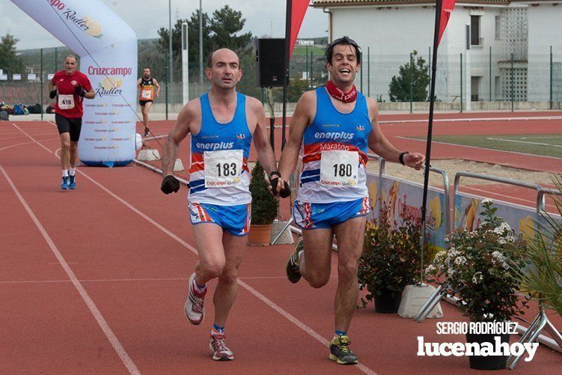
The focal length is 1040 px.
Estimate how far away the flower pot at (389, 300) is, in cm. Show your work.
Opposite edges: (373, 299), (401, 299)
Actual size ≈ 22.0 cm
Size in pixels = 401 - 373 = 28 px
Depth = focal length · actual size / size in pixels = 1040 · 22.0 / 28 = 817.1 cm
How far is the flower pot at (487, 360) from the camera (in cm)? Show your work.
Opposite edges: (466, 341), (509, 341)
Actual size ≈ 27.0 cm
Size in pixels = 509 - 466 = 43 px
Depth = focal length · actual size / size in pixels = 1040 · 27.0 / 43 = 653.0 cm
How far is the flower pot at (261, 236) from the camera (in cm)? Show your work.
Opposite edges: (248, 235), (271, 235)
Actual size ≈ 26.3 cm
Size in pixels = 271 - 248 = 23 px
Depth = focal length · actual size / size in pixels = 1040 · 26.3 / 23 = 1189.2 cm
